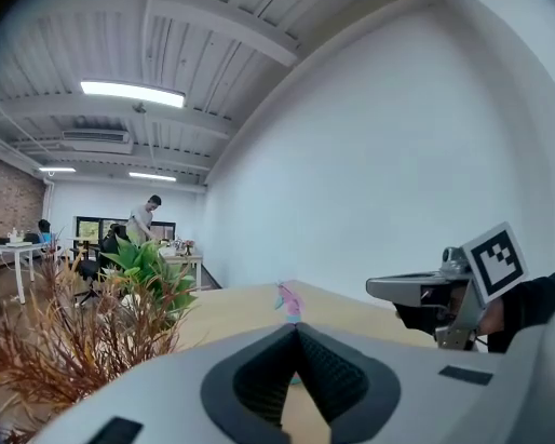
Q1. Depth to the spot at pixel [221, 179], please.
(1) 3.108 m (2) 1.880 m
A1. (1) 3.108 m

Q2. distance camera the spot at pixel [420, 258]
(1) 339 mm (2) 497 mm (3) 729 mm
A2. (2) 497 mm

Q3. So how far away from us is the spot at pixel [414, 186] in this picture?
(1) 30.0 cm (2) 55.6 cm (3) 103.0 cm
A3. (2) 55.6 cm

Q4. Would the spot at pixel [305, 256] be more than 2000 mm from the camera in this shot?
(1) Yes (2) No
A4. (2) No

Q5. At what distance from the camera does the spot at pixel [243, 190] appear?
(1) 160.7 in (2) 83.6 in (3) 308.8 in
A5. (2) 83.6 in

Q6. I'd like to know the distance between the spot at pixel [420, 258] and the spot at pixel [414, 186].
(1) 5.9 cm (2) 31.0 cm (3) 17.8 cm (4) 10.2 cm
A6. (2) 31.0 cm

